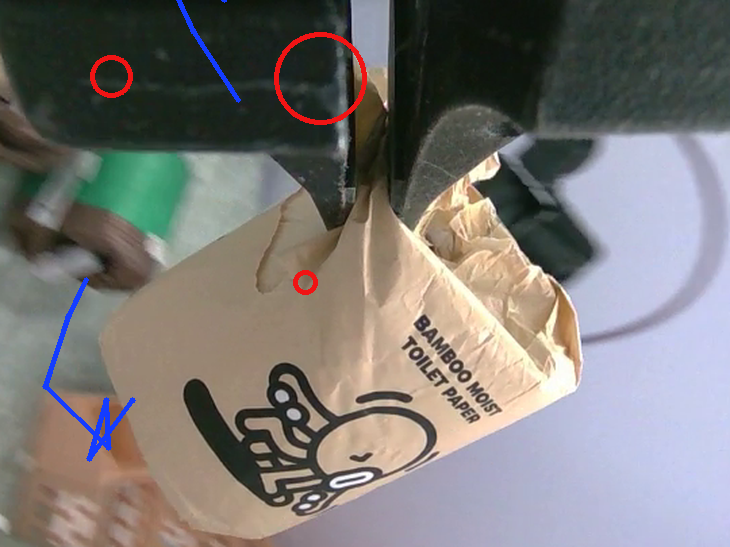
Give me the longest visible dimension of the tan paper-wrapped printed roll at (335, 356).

Estimated 127 mm.

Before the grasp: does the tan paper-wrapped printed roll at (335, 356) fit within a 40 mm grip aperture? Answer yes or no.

no

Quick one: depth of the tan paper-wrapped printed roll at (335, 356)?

The camera is 129 mm from the tan paper-wrapped printed roll at (335, 356).

